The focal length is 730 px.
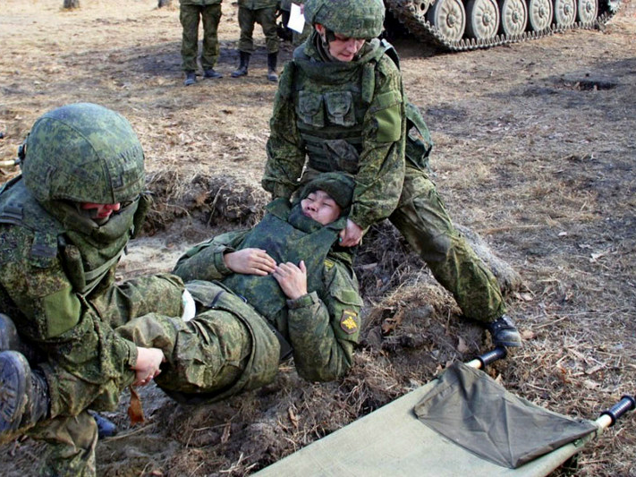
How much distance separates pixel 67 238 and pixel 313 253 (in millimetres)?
1420

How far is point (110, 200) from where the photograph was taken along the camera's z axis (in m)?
2.42

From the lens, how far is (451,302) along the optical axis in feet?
14.0

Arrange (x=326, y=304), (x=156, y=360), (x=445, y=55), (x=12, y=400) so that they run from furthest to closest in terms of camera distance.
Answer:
(x=445, y=55)
(x=326, y=304)
(x=156, y=360)
(x=12, y=400)

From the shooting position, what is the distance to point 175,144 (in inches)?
289

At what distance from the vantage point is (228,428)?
3.38 meters

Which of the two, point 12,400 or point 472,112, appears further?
point 472,112

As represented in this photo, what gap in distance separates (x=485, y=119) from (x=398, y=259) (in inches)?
169

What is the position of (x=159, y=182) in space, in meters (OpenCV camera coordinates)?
(-1.28, -0.45, 5.85)

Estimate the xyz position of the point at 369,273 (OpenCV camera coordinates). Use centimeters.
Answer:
(34, 23, 483)

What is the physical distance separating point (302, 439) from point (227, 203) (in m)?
2.66

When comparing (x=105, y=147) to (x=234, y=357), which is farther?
(x=234, y=357)

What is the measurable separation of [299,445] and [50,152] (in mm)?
1695

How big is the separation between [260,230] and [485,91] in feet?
22.6

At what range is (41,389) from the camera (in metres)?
2.45

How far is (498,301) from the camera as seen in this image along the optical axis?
400 centimetres

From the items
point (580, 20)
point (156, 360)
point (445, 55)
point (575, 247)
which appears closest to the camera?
point (156, 360)

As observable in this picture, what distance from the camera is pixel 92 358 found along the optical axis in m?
2.55

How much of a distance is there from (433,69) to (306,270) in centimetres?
838

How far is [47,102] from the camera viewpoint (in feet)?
29.3

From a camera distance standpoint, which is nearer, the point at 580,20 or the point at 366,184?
the point at 366,184

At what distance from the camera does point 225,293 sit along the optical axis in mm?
3406

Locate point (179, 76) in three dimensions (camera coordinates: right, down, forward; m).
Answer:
(-2.01, -2.35, 10.52)
